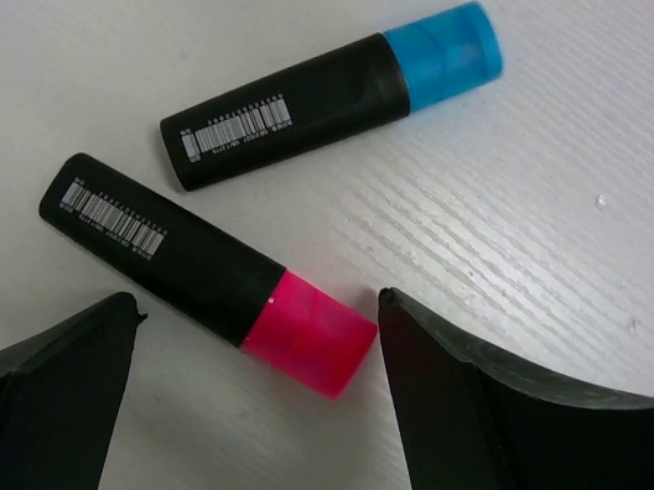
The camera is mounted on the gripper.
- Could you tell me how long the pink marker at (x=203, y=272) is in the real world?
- 0.104 m
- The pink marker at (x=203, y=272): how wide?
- 0.026 m
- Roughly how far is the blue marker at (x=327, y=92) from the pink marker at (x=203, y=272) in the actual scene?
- 0.062 m
